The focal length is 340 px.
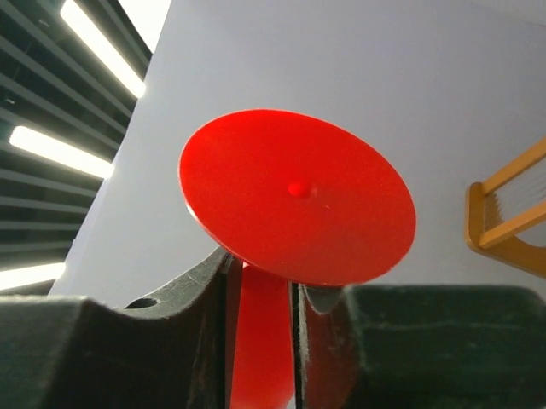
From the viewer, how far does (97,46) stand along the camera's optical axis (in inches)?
86.75

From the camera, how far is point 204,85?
613 mm

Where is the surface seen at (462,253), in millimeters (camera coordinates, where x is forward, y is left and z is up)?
(597, -329, -92)

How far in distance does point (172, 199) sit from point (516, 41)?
2.266 feet

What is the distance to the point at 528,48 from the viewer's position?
60.3cm

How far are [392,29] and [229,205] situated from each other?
0.632m

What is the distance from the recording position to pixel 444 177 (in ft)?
1.970

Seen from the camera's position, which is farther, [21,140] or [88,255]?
[21,140]

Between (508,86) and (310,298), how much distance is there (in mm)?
704

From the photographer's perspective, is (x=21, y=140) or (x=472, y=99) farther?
(x=21, y=140)

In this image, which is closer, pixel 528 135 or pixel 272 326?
pixel 272 326

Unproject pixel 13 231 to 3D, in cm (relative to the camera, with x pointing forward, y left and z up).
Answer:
(231.6, 185.9, -20.4)

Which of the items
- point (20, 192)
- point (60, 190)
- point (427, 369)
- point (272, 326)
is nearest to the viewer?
point (427, 369)

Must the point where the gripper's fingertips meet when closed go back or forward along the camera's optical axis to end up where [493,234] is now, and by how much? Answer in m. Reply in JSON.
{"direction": "forward", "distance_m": 0.255}

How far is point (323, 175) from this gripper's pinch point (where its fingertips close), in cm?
4.6

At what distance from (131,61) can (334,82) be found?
251.3 cm

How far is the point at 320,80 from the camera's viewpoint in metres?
0.606

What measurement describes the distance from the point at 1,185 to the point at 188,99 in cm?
213.8

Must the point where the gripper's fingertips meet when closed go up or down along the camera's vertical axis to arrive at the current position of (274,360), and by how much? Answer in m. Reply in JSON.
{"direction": "down", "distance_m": 0.043}

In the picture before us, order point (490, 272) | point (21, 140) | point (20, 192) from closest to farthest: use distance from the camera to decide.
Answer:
point (490, 272) → point (21, 140) → point (20, 192)

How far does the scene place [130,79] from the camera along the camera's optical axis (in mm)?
2652

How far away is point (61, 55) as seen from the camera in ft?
6.666

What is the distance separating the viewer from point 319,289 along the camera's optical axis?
0.288 feet

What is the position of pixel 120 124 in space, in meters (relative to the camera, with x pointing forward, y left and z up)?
(2.802, 1.334, 0.650)

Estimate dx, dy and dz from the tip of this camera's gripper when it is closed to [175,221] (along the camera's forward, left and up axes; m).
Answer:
(0.466, 0.188, -0.020)

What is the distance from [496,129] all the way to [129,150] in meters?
0.675

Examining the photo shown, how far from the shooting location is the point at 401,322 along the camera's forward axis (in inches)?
1.31
